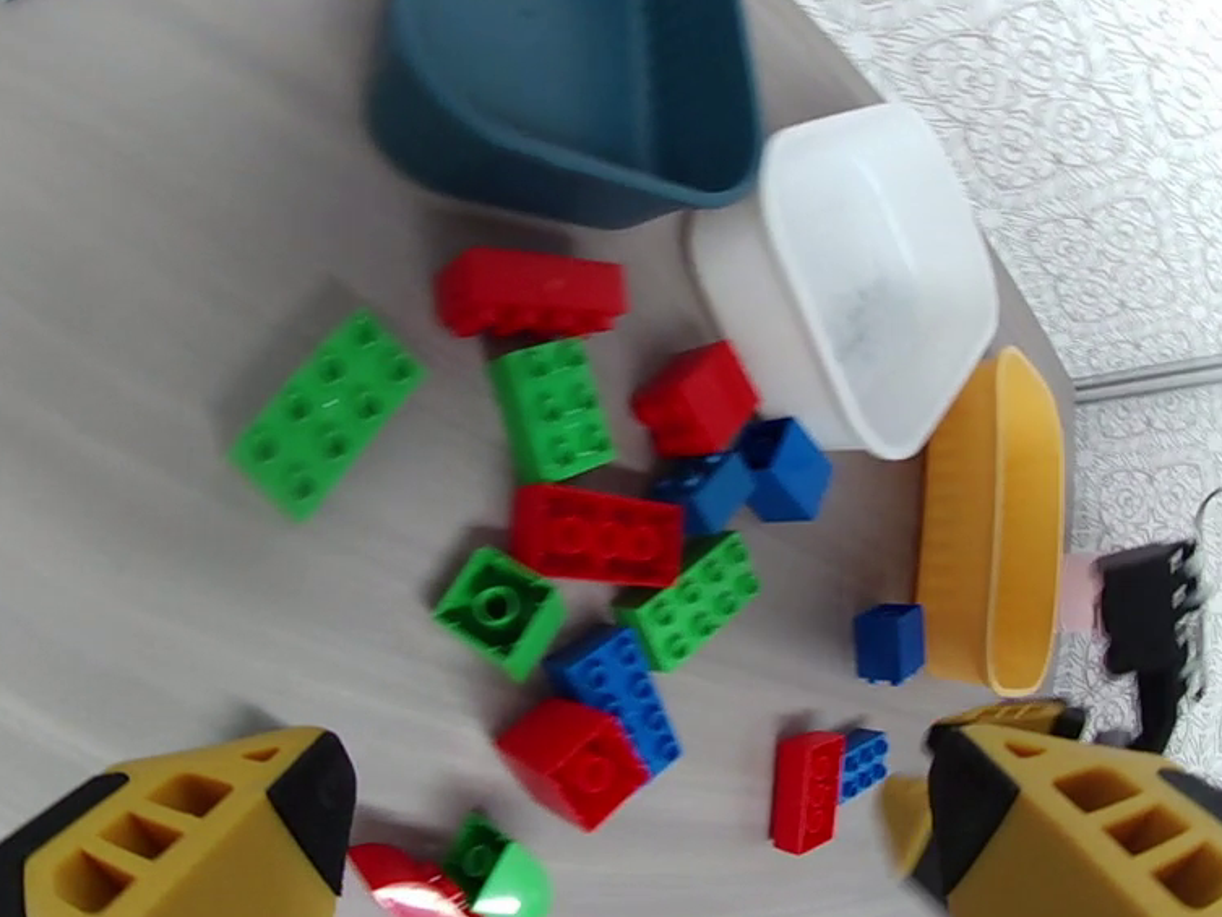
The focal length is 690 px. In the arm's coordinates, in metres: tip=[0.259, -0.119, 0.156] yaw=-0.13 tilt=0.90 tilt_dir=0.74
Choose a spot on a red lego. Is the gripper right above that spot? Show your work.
Red lego: pixel (573, 531)
Spot straight below the gripper: (336, 659)
Error right in the image ≈ 0.082 m
Error up in the image ≈ 0.047 m
Image right, in the arm's axes = (cos(yaw), sin(yaw)) = (cos(-0.13), sin(-0.13)) = (0.992, -0.130)
Image up, in the arm's axes = (-sin(yaw), cos(yaw)) = (0.130, 0.992)
Move = error right × image right + error up × image up = 0.082 × (0.992, -0.130) + 0.047 × (0.130, 0.992) = (0.087, 0.036) m
New position = tip + move = (0.259, -0.119) + (0.087, 0.036) = (0.346, -0.083) m
Distance to move = √(0.087² + 0.036²) = 0.094 m
Lined up (within 0.02 m)? 0.094 ≥ 0.02, so no
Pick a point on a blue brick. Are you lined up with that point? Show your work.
Blue brick: pixel (601, 669)
Spot straight below the gripper: (336, 659)
Error right in the image ≈ 0.091 m
Error up in the image ≈ -0.004 m
Image right, in the arm's axes = (cos(yaw), sin(yaw)) = (cos(-0.13), sin(-0.13)) = (0.992, -0.130)
Image up, in the arm's axes = (-sin(yaw), cos(yaw)) = (0.130, 0.992)
Move = error right × image right + error up × image up = 0.091 × (0.992, -0.130) + (-0.004) × (0.130, 0.992) = (0.090, -0.016) m
New position = tip + move = (0.259, -0.119) + (0.090, -0.016) = (0.349, -0.135) m
Distance to move = √(0.090² + (-0.016)²) = 0.091 m
Lined up (within 0.02 m)? 0.091 ≥ 0.02, so no
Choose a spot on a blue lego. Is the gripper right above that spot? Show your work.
Blue lego: pixel (786, 460)
Spot straight below the gripper: (336, 659)
Error right in the image ≈ 0.185 m
Error up in the image ≈ 0.082 m
Image right, in the arm's axes = (cos(yaw), sin(yaw)) = (cos(-0.13), sin(-0.13)) = (0.992, -0.130)
Image up, in the arm's axes = (-sin(yaw), cos(yaw)) = (0.130, 0.992)
Move = error right × image right + error up × image up = 0.185 × (0.992, -0.130) + 0.082 × (0.130, 0.992) = (0.194, 0.057) m
New position = tip + move = (0.259, -0.119) + (0.194, 0.057) = (0.453, -0.062) m
Distance to move = √(0.194² + 0.057²) = 0.202 m
Lined up (within 0.02 m)? 0.202 ≥ 0.02, so no
